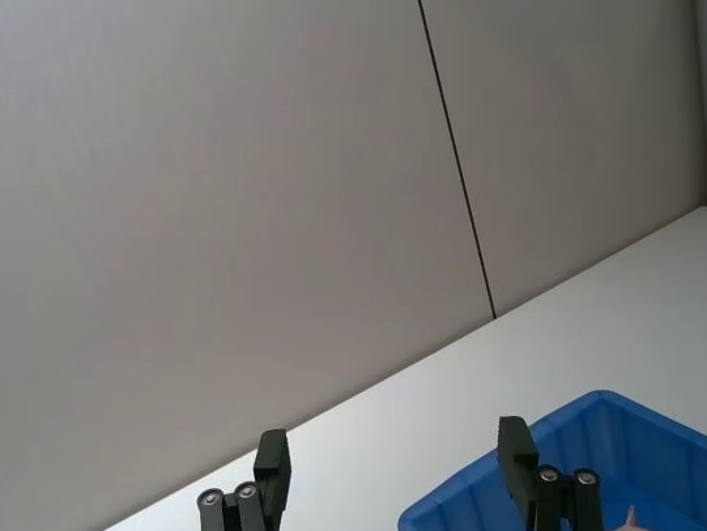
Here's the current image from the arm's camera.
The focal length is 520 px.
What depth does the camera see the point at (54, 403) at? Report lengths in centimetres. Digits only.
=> 44.1
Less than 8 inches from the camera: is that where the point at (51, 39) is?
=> no
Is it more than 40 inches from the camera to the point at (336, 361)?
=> no
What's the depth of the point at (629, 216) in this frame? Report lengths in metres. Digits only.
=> 0.723
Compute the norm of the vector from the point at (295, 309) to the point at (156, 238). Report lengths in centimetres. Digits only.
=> 15.2
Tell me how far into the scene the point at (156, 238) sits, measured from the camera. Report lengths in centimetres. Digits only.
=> 45.9
